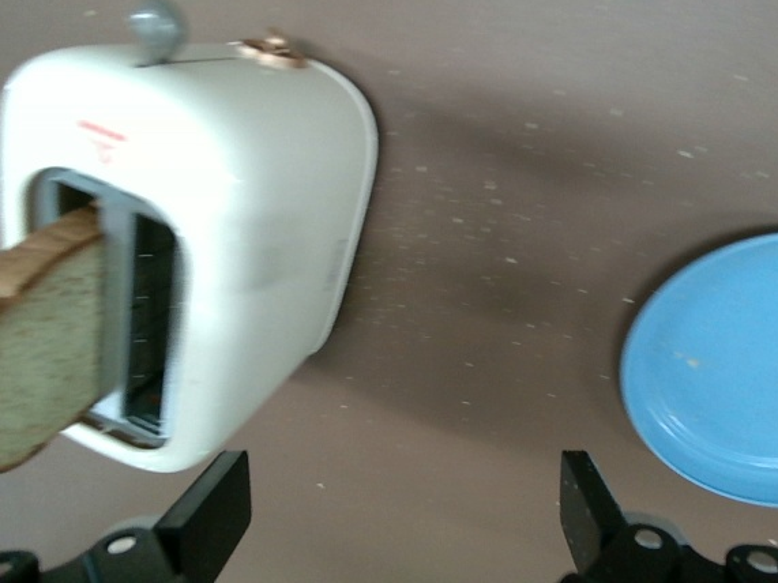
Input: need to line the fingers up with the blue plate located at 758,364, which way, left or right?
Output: Right
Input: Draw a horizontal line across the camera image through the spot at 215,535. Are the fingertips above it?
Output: Yes
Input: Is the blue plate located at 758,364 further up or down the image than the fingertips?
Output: Up
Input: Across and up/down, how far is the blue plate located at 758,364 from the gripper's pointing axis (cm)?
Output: Right 22.1 centimetres, then down 2.2 centimetres
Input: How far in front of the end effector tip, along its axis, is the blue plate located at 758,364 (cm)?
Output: 18.3 centimetres
